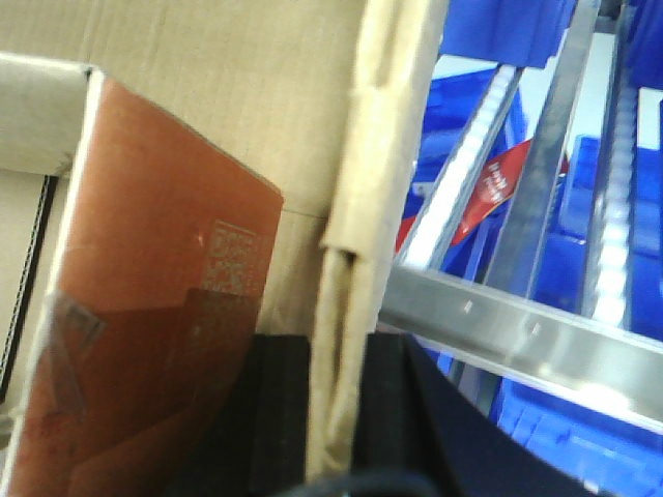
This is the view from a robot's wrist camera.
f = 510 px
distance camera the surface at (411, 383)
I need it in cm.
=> 9.3 centimetres
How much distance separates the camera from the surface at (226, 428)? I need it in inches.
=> 3.3 inches
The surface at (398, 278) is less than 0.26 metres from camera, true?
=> no
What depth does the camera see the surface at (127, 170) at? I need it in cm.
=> 9.5 centimetres
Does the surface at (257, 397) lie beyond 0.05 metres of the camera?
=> yes
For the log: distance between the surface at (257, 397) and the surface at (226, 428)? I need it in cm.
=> 1.0 centimetres
